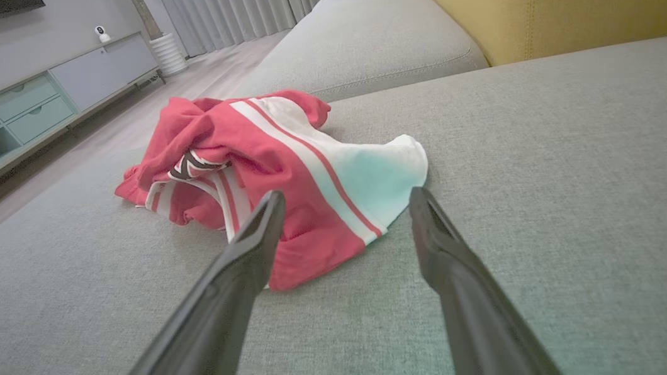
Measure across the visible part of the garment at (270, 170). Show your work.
Actual size ≈ 17.1 cm
Edges: (165, 106), (380, 236)
Size in pixels = sqrt((380 - 165)^2 + (236 - 106)^2) = 251 px
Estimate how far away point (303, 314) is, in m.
0.168
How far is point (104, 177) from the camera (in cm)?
42.1
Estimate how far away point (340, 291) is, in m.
0.172
